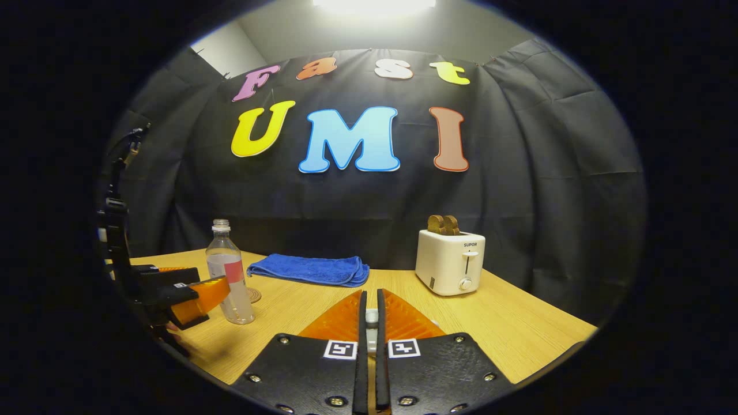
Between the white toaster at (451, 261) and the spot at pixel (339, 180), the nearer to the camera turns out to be the white toaster at (451, 261).
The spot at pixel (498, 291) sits 35.1 cm from the camera.
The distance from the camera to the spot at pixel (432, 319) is 28.1 cm.
